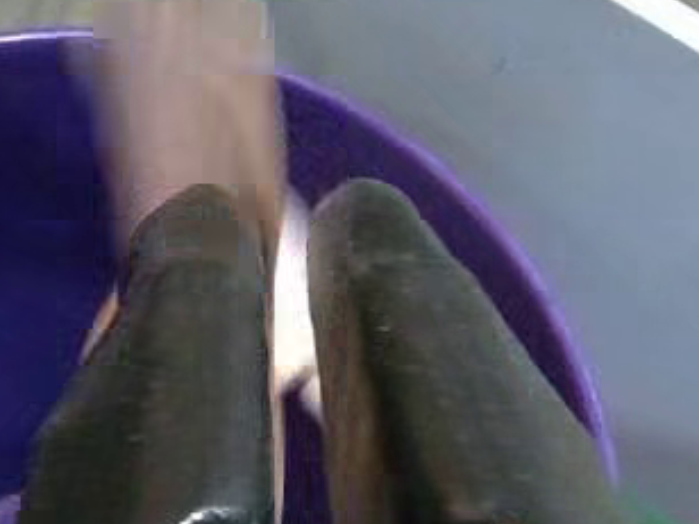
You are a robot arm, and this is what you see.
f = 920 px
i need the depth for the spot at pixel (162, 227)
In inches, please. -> 3.1
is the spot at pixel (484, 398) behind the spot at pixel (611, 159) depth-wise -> no
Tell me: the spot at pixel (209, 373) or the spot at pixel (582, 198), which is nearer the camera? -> spot at pixel (209, 373)
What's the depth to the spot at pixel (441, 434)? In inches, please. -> 2.5
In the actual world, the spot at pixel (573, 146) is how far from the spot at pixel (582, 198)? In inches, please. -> 0.9
